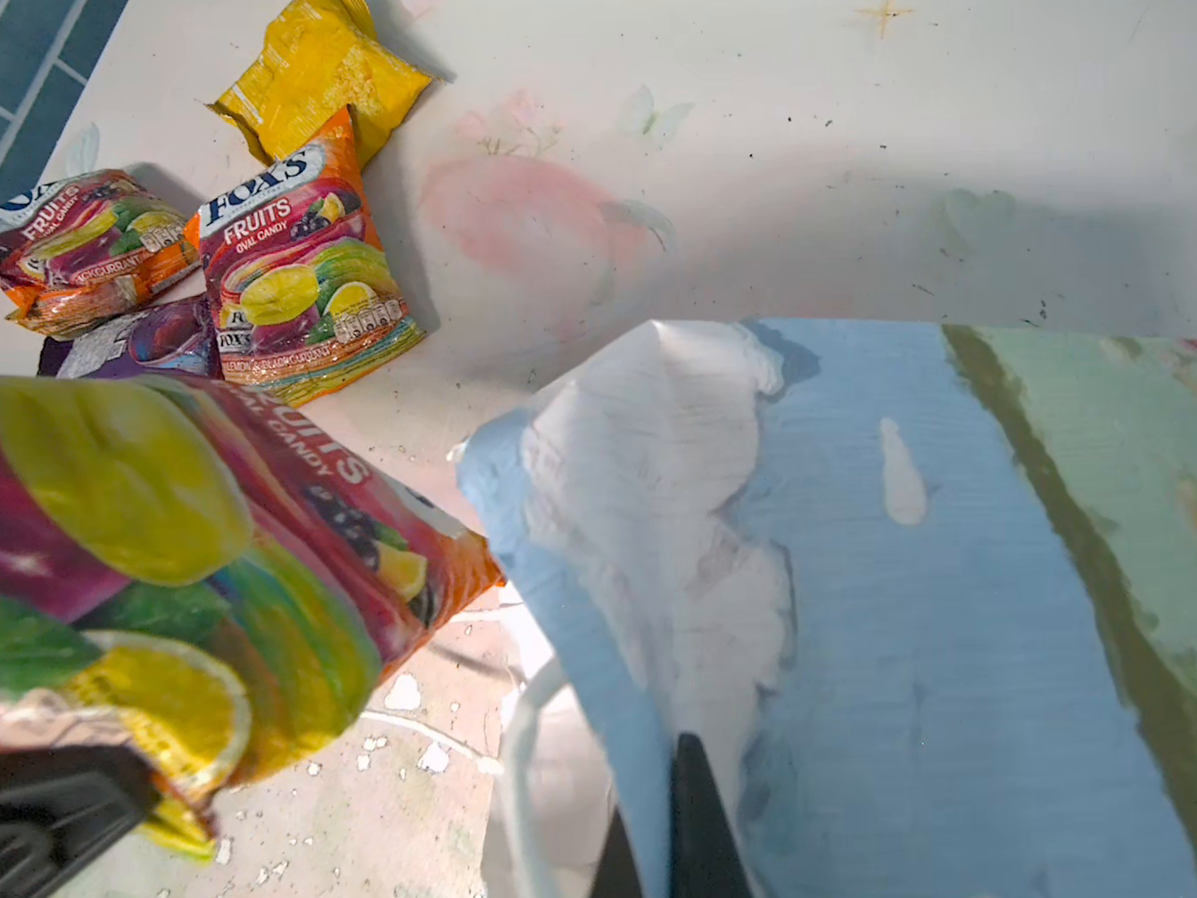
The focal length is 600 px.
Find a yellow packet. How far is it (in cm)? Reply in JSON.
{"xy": [321, 65], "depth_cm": 39.2}
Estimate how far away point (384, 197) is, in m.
0.411
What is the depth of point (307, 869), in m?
0.311
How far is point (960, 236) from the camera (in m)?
0.319
